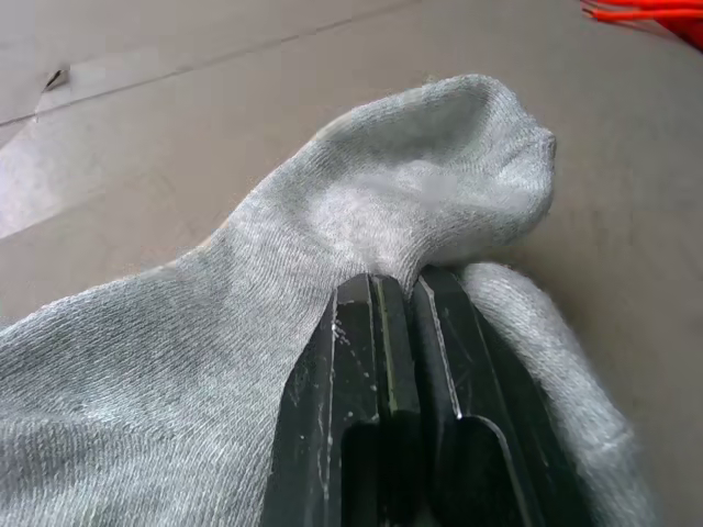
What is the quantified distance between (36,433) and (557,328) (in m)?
0.098

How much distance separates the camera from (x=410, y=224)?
0.096 m

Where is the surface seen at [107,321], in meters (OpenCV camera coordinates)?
(-0.052, 0.013, 0.090)

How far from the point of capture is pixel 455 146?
0.126 m

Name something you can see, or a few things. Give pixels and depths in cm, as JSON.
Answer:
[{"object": "socks", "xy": [363, 251], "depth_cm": 10.1}]

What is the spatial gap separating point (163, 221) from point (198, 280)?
2.8 centimetres

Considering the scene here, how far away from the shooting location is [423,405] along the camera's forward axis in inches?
2.45

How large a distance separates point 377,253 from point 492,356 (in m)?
0.039

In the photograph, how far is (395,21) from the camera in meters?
0.221

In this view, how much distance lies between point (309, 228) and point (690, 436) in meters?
0.127

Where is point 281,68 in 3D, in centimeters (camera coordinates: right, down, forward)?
(-3.0, -8.1, 18.0)

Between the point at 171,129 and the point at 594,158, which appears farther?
the point at 594,158

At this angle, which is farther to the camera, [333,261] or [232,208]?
[232,208]

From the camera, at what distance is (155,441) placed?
0.080m

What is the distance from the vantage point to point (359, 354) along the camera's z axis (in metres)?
0.065

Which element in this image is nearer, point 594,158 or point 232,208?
point 232,208

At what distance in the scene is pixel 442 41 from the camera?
0.727 feet

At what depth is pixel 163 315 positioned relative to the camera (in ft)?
0.311
